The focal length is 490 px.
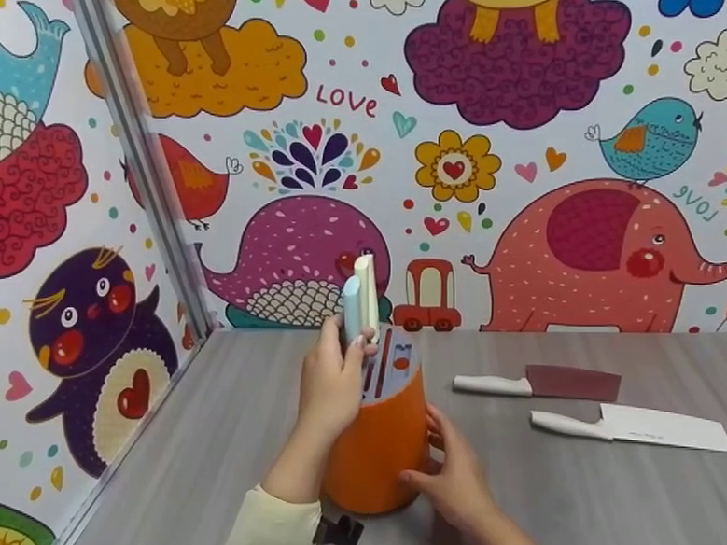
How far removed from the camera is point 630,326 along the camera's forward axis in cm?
89.2

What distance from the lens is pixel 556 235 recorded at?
0.820 metres

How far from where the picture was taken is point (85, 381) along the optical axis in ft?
2.652

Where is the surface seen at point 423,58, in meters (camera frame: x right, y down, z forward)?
(0.090, -0.320, 0.707)

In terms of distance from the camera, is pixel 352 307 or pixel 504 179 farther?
pixel 504 179

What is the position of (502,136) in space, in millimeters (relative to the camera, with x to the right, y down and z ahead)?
(224, -219, 751)

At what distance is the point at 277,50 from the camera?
2.461ft

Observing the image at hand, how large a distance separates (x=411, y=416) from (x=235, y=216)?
522 mm

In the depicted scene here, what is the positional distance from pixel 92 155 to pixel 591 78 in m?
0.769

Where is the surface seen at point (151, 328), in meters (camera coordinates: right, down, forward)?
(-0.380, 0.099, 0.956)

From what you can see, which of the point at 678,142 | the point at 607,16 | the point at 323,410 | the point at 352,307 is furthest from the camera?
the point at 678,142

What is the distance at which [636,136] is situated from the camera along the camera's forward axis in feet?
2.297

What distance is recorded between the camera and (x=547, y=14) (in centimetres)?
63.8

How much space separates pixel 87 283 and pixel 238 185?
0.275 metres

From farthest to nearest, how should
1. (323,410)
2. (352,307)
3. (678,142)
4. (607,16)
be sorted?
(678,142) → (607,16) → (352,307) → (323,410)

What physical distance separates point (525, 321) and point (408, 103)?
476mm

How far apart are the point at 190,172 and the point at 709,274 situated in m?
0.942

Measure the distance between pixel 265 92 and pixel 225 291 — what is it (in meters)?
0.426

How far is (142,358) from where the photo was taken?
92.6 centimetres

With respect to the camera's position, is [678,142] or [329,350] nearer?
[329,350]

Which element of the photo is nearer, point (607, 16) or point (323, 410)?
point (323, 410)

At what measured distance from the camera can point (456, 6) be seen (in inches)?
25.89

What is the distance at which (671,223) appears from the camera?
766 mm
